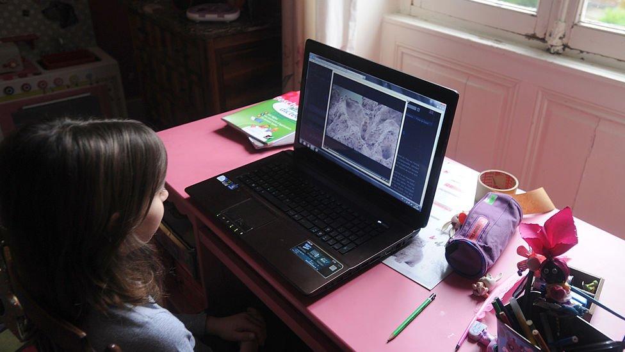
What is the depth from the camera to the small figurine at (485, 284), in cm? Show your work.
Opposite edges: (499, 273), (480, 297)
Physical size across the view ≈ 5.3 cm
Apparent size = √((499 − 480)² + (297 − 273)²) = 31 px
Focal length ≈ 490 px
Depth = focal length × physical size / apparent size = 490 × 5.3 / 31 = 83.8 cm
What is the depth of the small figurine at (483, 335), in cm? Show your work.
Opposite edges: (467, 337), (495, 337)
Physical size across the view ≈ 4.2 cm
Apparent size = 495 − 467 = 28 px
Depth = focal length × physical size / apparent size = 490 × 4.2 / 28 = 73.5 cm
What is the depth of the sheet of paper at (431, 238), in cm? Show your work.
Opposite edges: (474, 169), (408, 278)
Physical size across the view ≈ 25.4 cm
Apparent size = √((474 − 408)² + (278 − 169)²) = 127 px
Depth = focal length × physical size / apparent size = 490 × 25.4 / 127 = 98.0 cm
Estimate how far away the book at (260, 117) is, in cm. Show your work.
Opposite edges: (221, 119), (299, 91)
Physical size across the view ≈ 22.6 cm
Apparent size = √((299 − 221)² + (119 − 91)²) = 83 px
Depth = focal length × physical size / apparent size = 490 × 22.6 / 83 = 133.4 cm
